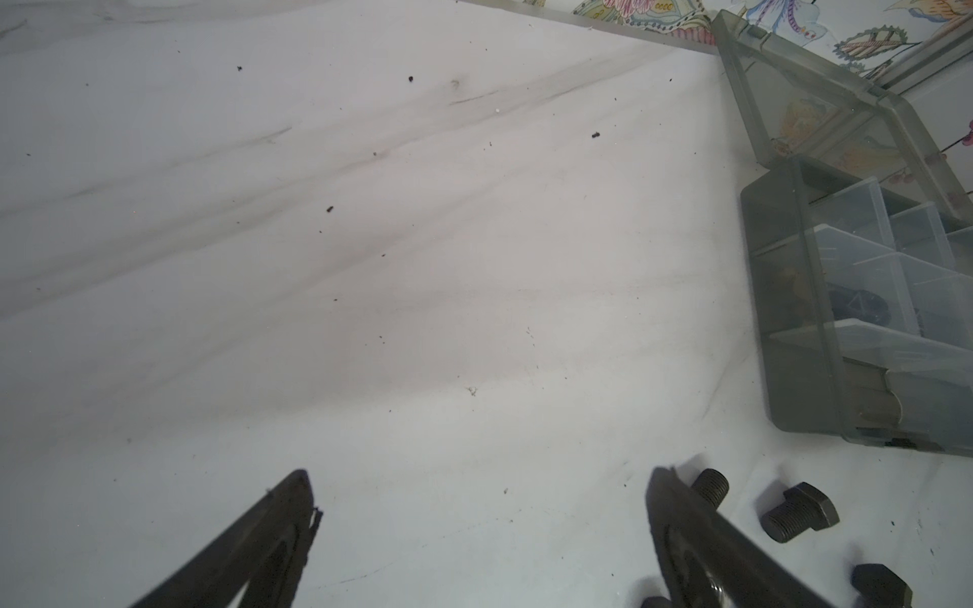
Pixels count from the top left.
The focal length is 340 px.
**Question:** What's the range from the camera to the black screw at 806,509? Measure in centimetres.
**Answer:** around 21.3 centimetres

